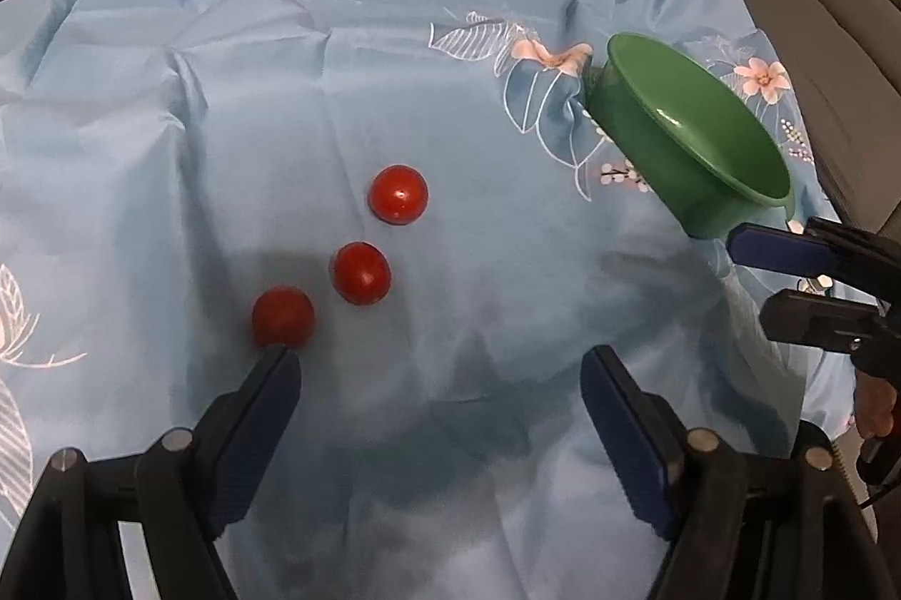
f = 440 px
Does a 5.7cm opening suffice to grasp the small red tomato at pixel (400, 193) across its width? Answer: Yes
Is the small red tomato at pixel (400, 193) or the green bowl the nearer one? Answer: The small red tomato, I think.
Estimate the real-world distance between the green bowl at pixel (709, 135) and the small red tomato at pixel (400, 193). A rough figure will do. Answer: It comes to 36cm.
